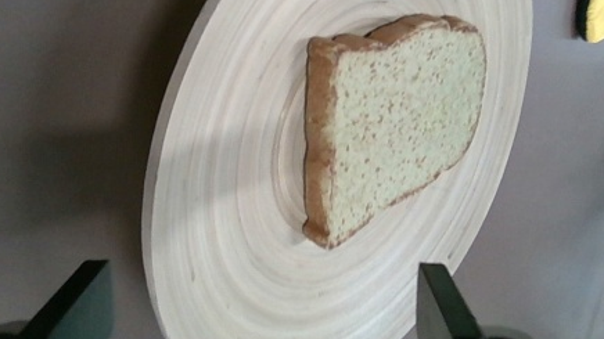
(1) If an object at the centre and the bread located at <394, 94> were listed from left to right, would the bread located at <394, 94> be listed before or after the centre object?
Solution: After.
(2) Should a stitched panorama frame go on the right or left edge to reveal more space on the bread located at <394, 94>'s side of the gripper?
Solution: Right.
